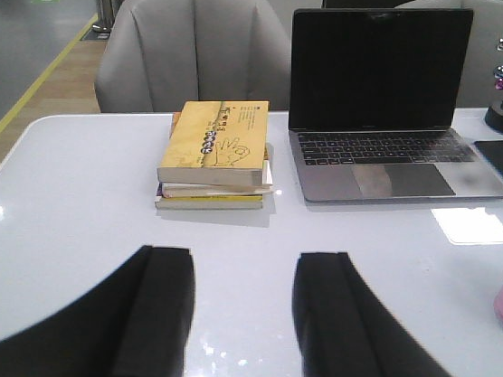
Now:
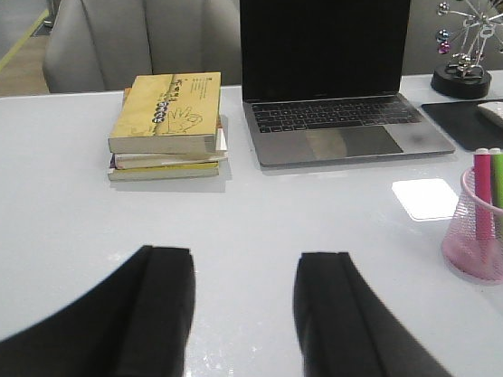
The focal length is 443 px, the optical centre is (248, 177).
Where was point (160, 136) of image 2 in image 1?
[208, 168]
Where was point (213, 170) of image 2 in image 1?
[258, 203]
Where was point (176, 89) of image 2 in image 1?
[225, 117]
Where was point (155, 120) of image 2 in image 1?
[203, 151]
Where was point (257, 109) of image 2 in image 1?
[303, 139]
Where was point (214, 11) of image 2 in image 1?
[263, 33]
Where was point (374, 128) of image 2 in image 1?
[425, 166]
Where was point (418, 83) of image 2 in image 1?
[472, 117]
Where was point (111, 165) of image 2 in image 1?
[158, 193]
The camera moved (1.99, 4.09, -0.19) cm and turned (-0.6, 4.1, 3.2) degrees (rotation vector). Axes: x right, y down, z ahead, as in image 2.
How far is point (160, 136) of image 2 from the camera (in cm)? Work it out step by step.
Match in image 1: (208, 168)
Lens distortion: small
With the camera's turn undone = (208, 168) rotated by (0.6, -4.1, -3.2) degrees = (175, 166)
Shift in y = 166 - 136 = 30 px
Pixels from centre = 166 - 177 = -11 px
Depth = (focal length * move down - pixels from centre * move ahead) / shift = (443 * 4.09 - (-11) * (-0.19)) / 30 = (1811.87 - 2.09) / 30 = 1809.78 / 30 = 60.3 cm
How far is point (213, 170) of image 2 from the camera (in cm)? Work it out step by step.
Match in image 1: (258, 203)
Lens distortion: small
With the camera's turn undone = (258, 203) rotated by (0.6, -4.1, -3.2) degrees = (228, 199)
Shift in y = 199 - 170 = 29 px
Pixels from centre = 199 - 177 = 22 px
Depth = (focal length * move down - pixels from centre * move ahead) / shift = (443 * 4.09 - 22 * (-0.19)) / 29 = (1811.87 - (-4.18)) / 29 = 1816.05 / 29 = 62.6 cm
